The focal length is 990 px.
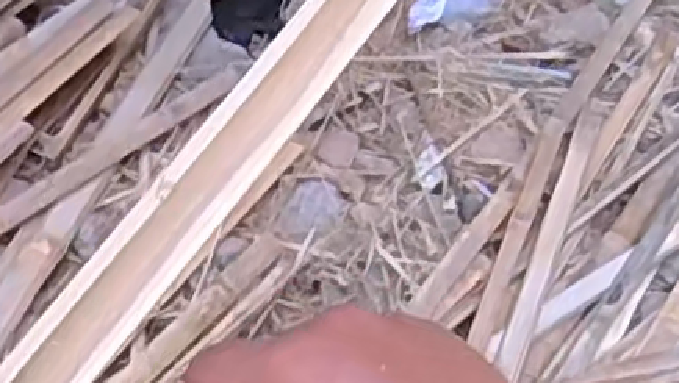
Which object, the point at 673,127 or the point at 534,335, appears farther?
the point at 673,127

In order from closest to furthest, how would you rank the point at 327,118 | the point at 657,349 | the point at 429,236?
1. the point at 657,349
2. the point at 429,236
3. the point at 327,118

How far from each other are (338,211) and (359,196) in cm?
2.6

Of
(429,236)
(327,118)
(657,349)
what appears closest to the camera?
(657,349)

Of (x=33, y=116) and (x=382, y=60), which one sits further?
(x=382, y=60)

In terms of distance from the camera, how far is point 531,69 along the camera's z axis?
1092 mm

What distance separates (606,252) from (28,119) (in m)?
0.57

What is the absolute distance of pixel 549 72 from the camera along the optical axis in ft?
3.57

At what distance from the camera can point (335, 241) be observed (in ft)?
3.07

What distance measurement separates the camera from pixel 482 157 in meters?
1.00

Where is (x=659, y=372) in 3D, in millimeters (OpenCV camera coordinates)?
(264, 150, 819)

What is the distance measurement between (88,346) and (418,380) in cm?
11.8

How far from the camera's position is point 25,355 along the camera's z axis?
0.33m

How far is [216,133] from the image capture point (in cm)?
36.7

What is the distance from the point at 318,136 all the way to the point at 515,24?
0.942ft

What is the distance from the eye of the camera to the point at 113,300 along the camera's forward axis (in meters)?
0.35

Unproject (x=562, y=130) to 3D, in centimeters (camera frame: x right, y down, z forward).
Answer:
(22.3, -6.1, 99.3)

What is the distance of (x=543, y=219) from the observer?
0.92m

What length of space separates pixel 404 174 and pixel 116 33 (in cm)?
32.9

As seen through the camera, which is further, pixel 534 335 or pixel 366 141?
pixel 366 141

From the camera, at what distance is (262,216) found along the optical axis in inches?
37.66

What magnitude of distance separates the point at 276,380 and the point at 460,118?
759 millimetres

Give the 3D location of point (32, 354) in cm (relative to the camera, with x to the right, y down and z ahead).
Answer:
(-10.4, 5.5, 33.5)
